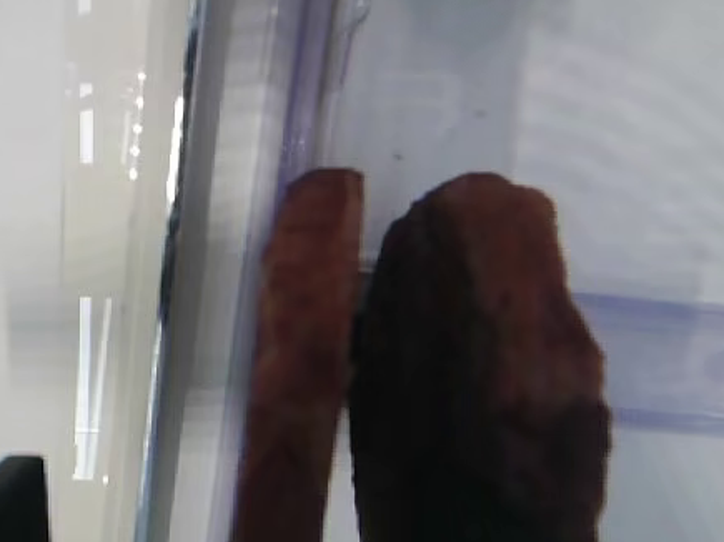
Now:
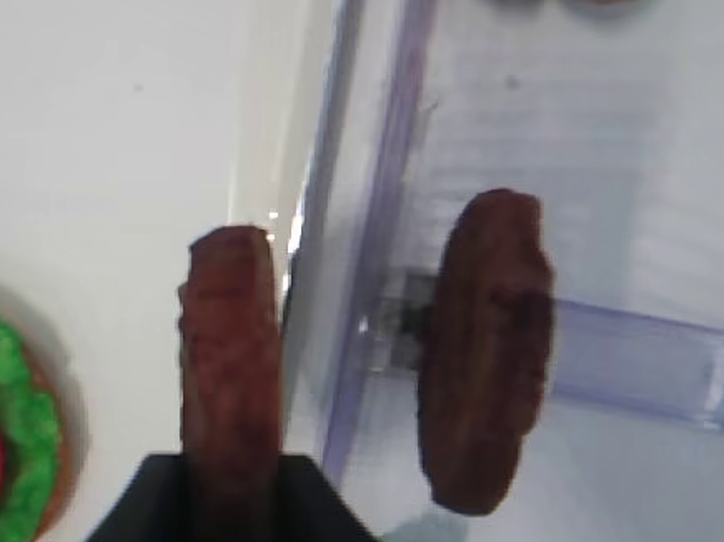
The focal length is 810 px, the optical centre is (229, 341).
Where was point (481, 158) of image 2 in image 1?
[428, 98]
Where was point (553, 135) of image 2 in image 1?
[529, 58]
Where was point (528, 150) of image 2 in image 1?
[494, 82]
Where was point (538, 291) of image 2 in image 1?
[585, 395]
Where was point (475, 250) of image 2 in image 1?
[455, 294]
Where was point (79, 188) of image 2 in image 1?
out of view
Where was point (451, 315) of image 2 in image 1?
[410, 371]
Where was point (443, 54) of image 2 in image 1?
out of view
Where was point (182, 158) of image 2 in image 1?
out of view
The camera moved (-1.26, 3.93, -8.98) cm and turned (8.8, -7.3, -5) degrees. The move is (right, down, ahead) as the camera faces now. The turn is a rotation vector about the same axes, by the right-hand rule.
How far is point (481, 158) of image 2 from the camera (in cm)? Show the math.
Same point in image 1: (428, 98)
Lens distortion: small
Without the rotation = (428, 98) rotated by (-8.8, 7.3, 5) degrees = (549, 244)
Disparity in y = 244 - 158 = 86 px
Pixels from centre = 244 - 341 = -97 px
Depth = (focal length * move down - pixels from centre * move ahead) / disparity = (810 * 3.93 - (-97) * (-8.98)) / 86 = (3183.3 - 871.06) / 86 = 2312.24 / 86 = 26.9 cm
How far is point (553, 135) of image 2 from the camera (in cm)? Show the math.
Same point in image 1: (529, 58)
Lens distortion: small
Without the rotation = (529, 58) rotated by (-8.8, 7.3, 5) degrees = (657, 211)
Disparity in x = 657 - 553 = 104 px
Pixels from centre = 657 - 229 = 428 px
Depth = (focal length * move right - pixels from centre * move ahead) / disparity = (810 * (-1.26) - 428 * (-8.98)) / 104 = (-1020.6 - (-3843.44)) / 104 = 2822.84 / 104 = 27.1 cm
